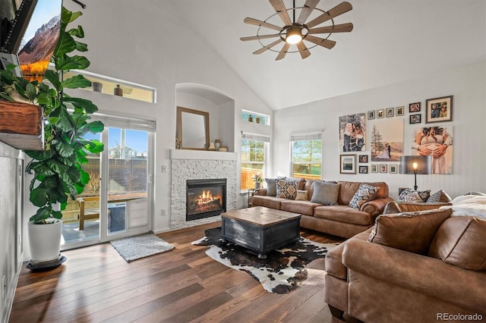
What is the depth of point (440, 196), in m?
3.014
